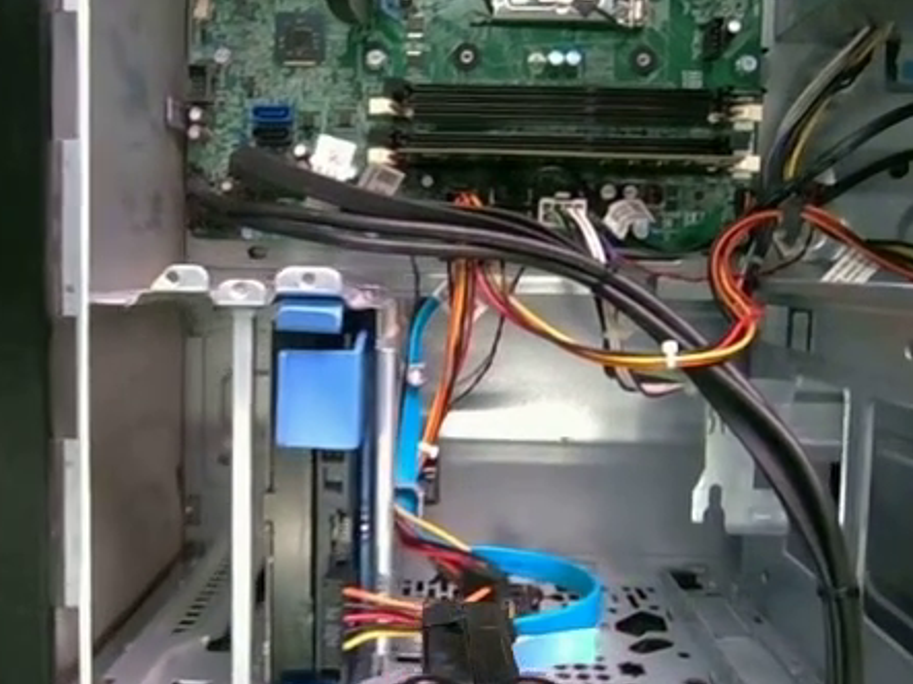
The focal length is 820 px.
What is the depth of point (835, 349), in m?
0.274
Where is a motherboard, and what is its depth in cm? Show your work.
Location: (493, 5)
Edge pixels: (189, 14), (760, 31)
Apparent span = sqrt((760 - 189)^2 + (31 - 14)^2) = 571 px
Real span: about 24.2 cm
Depth = focal length * real span / apparent span = 820 * 24.2 / 571 = 34.8 cm
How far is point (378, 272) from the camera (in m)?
0.361
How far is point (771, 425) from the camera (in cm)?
25.5
